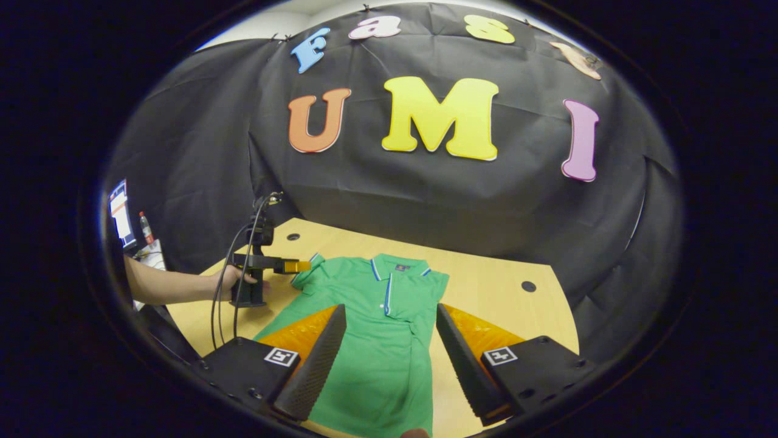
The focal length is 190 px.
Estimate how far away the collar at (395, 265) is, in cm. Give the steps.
Physical span ≈ 16.6 cm
Edge pixels: (372, 268), (426, 262)
Span in pixels = √((426 − 372)² + (268 − 262)²) = 54 px
Distance = focal length × physical span / span in pixels = 190 × 16.6 / 54 = 58.4 cm
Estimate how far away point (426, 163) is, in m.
0.561
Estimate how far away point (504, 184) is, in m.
0.494
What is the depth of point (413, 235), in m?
0.687
